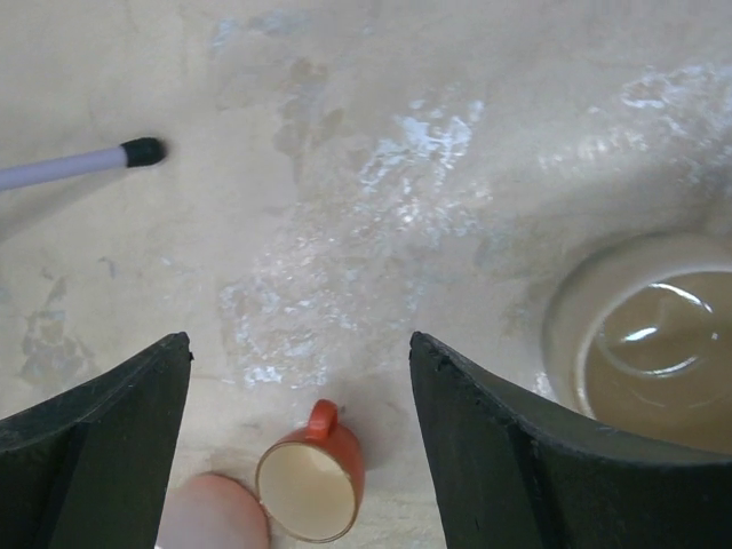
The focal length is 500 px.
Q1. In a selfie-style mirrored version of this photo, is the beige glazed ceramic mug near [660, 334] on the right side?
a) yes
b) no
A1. b

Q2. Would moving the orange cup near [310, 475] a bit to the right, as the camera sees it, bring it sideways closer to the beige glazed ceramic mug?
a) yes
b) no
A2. a

